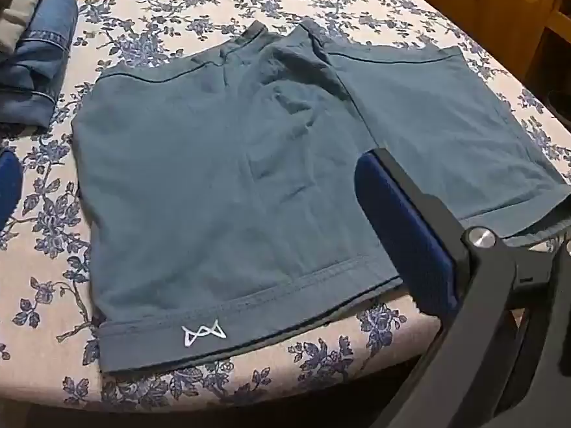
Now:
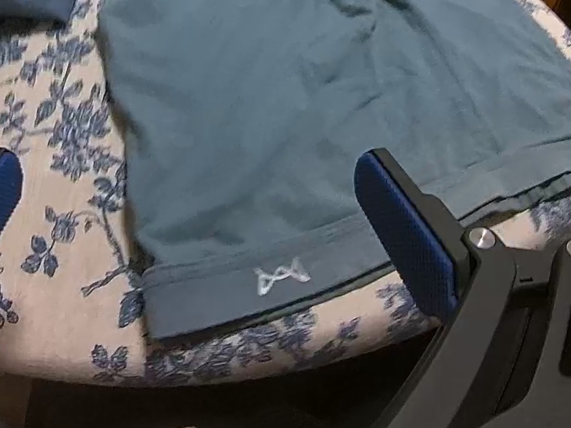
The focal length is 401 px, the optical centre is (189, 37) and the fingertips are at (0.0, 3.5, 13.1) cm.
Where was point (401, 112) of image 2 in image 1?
[327, 200]
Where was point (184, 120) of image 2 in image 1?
[138, 212]
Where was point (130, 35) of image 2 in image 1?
[98, 142]
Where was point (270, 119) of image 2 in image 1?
[210, 210]
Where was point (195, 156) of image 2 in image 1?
[146, 241]
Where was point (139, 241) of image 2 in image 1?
[97, 305]
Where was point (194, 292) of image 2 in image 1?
[134, 342]
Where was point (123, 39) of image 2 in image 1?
[92, 146]
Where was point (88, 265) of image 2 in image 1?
[61, 321]
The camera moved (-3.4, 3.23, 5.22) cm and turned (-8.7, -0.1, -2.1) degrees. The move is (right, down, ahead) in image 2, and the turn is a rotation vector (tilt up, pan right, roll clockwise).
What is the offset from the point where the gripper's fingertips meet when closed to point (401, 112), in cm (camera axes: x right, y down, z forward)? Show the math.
Match in image 1: (327, 200)
Lens distortion: too large to triangulate
Estimated depth: about 21.5 cm
Right of the camera: about 12.8 cm
Down from the camera: about 4.5 cm
Offset = (right, down, depth) - fingertips = (12.8, 4.5, 21.5) - (0.0, 3.5, 13.1) = (12.8, 1.0, 8.4) cm
Between the fingers? no
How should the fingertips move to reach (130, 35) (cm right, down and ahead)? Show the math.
Match in image 1: (98, 142)
Lens distortion: too large to triangulate
Estimated depth: about 24.4 cm
Right of the camera = (x - centre x) * depth / focal length = (130 - 189) * 24.4 / 401 = -3.6 cm
Down from the camera = (y - centre y) * depth / focal length = (35 - 37) * 24.4 / 401 = -0.1 cm
Offset = (right, down, depth) - fingertips = (-3.6, -0.1, 24.4) - (0.0, 3.5, 13.1) = (-3.6, -3.6, 11.3) cm
Between the fingers? no
